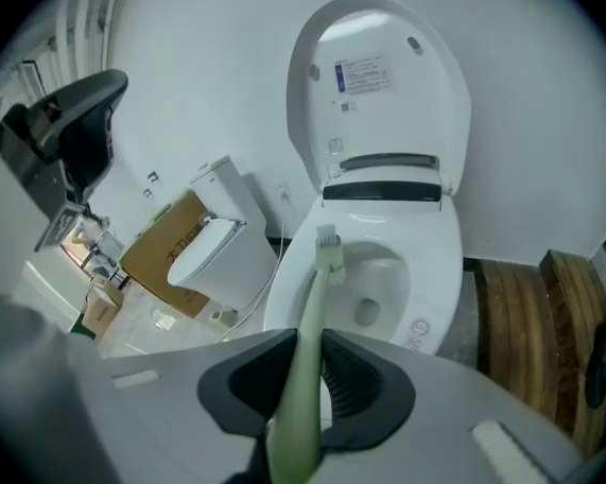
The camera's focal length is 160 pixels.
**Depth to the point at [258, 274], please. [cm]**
89.5 cm

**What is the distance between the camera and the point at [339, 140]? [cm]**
39.8 cm

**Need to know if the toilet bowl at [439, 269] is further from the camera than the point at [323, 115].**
No

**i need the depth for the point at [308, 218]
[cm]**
45.3 cm

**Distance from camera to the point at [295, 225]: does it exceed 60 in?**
No

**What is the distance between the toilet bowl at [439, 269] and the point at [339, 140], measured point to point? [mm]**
397 mm

